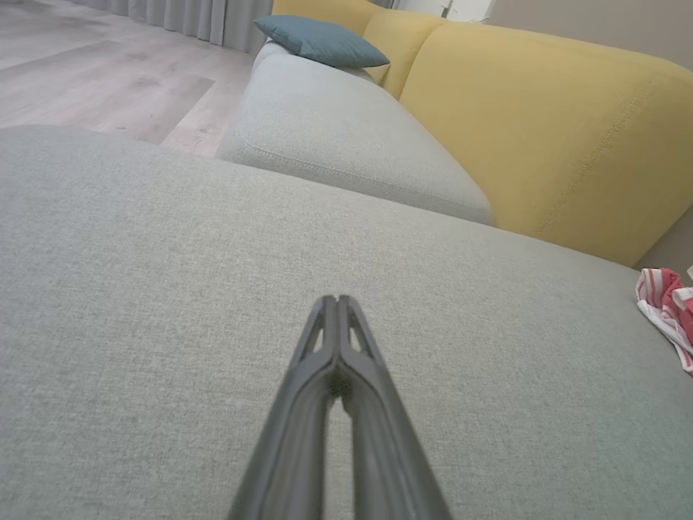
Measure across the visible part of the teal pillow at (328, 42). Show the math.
Physical span ≈ 65.6 cm
Edges: (256, 20), (388, 62)
Span in pixels = sqrt((388 - 256)^2 + (62 - 20)^2) = 139 px
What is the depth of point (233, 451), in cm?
16.8
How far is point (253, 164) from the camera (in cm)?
59.7
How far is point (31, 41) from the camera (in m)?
1.70
